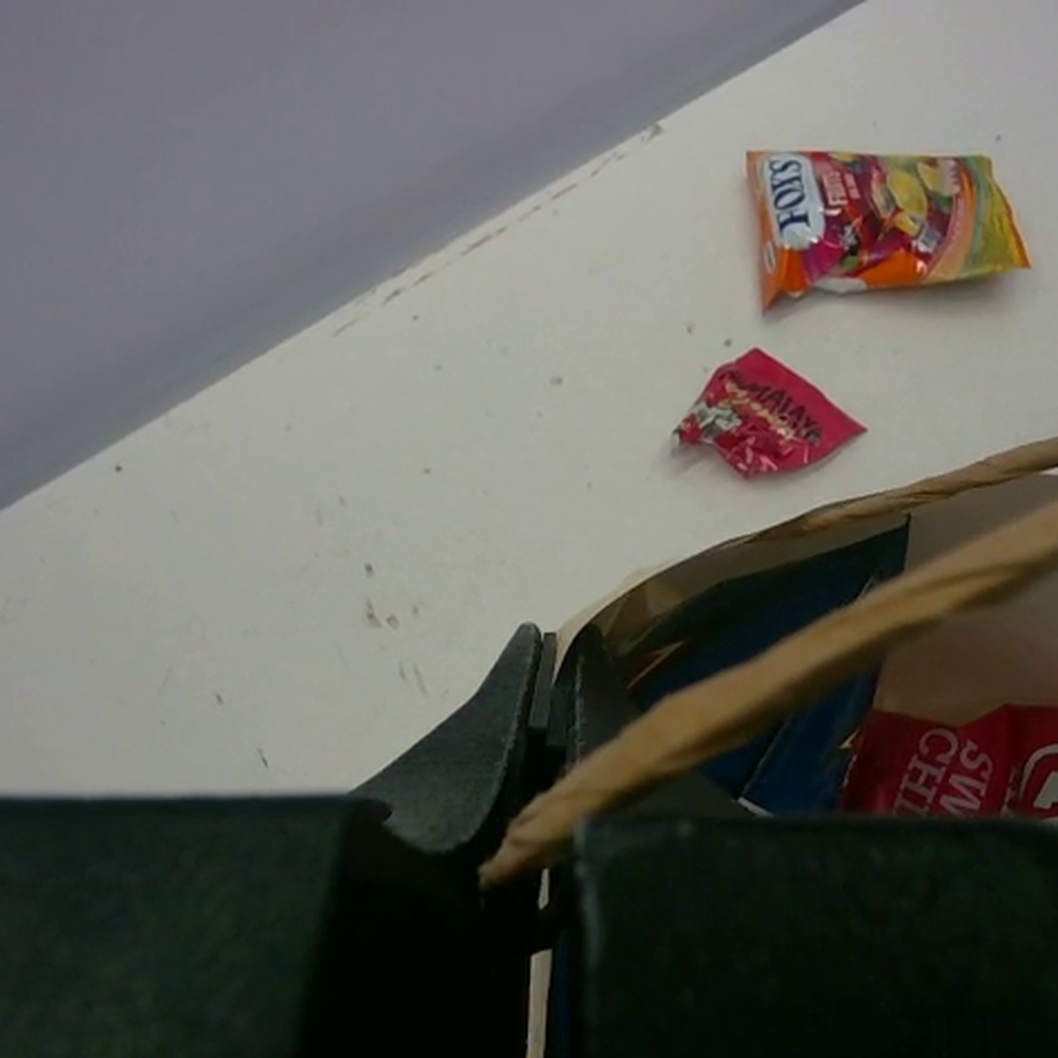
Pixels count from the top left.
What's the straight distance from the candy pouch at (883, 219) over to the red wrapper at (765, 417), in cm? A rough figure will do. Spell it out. fifteen centimetres
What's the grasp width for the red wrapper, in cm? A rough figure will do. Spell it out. eight centimetres
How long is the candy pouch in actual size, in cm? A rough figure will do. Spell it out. sixteen centimetres
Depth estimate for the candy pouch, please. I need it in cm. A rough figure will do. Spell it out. fifty-two centimetres
